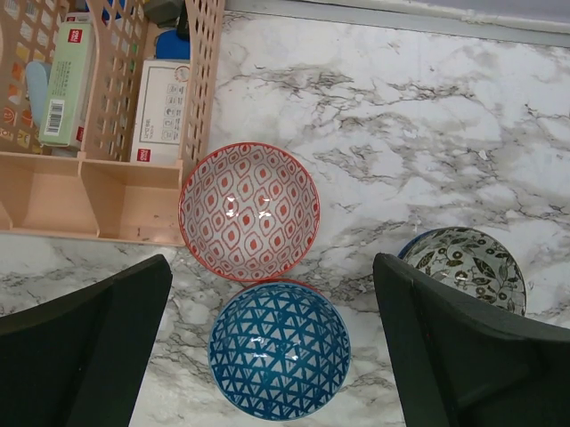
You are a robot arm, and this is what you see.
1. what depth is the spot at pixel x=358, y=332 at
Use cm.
Roughly 36.1 centimetres from the viewpoint.
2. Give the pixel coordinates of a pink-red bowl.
x=250, y=211
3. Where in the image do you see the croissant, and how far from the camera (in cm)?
I don't see a croissant.
